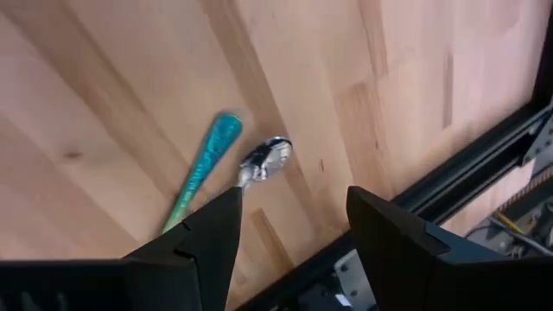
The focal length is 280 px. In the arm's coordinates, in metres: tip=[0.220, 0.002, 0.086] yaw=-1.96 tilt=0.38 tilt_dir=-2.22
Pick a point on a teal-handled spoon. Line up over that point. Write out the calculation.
Teal-handled spoon: pixel (225, 130)
Where the gripper would land: (240, 124)
Error right in the image: about -0.010 m
Error up in the image: about -0.002 m
Image right, in the arm's axes = (cos(yaw), sin(yaw)) = (cos(-1.96), sin(-1.96)) = (-0.379, -0.925)
Image up, in the arm's axes = (-sin(yaw), cos(yaw)) = (0.925, -0.379)
Move = error right * image right + error up * image up = -0.010 * (-0.379, -0.925) + (-0.002) * (0.925, -0.379) = (0.002, 0.010) m
Goal = tip + move = (0.220, 0.002) + (0.002, 0.010) = (0.222, 0.012) m
Distance to move = sqrt(0.002^2 + 0.010^2) = 0.010 m
Lined up before moving (within 0.02 m)? 0.010 < 0.02, so yes
